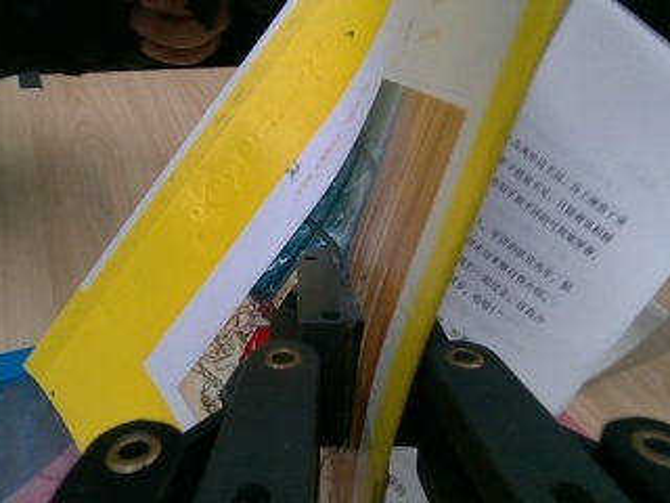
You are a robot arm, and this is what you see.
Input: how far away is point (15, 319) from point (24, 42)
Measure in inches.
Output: 6.3 inches
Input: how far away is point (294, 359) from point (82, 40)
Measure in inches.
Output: 10.1 inches
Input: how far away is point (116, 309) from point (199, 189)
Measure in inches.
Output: 2.0 inches
